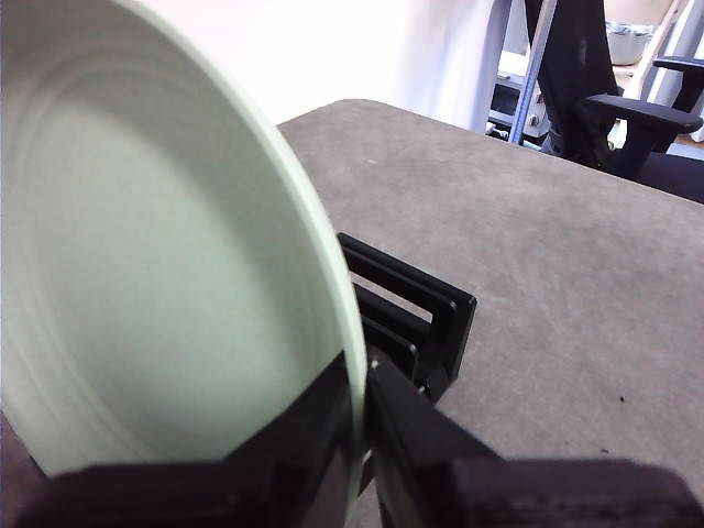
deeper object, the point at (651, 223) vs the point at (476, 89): the point at (476, 89)
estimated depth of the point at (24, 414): 7.3 inches
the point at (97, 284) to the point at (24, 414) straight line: 2.5 inches
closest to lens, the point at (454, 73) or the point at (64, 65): the point at (64, 65)
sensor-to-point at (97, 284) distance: 6.6 inches
